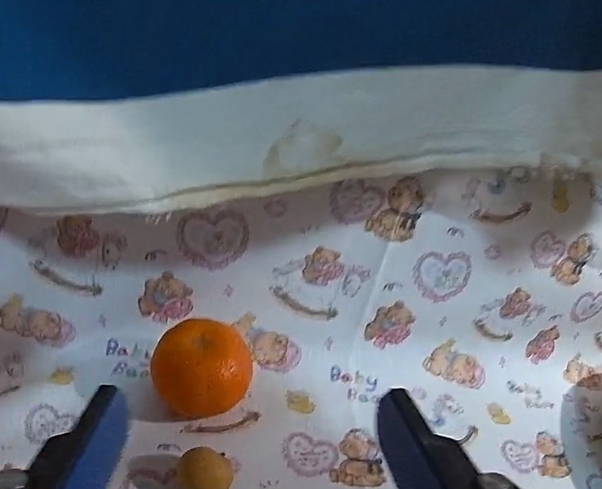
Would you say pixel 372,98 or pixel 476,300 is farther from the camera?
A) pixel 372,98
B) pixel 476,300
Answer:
B) pixel 476,300
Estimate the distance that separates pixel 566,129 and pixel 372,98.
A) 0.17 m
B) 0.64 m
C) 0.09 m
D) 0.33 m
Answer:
C) 0.09 m
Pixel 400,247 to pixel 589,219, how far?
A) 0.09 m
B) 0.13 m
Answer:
B) 0.13 m
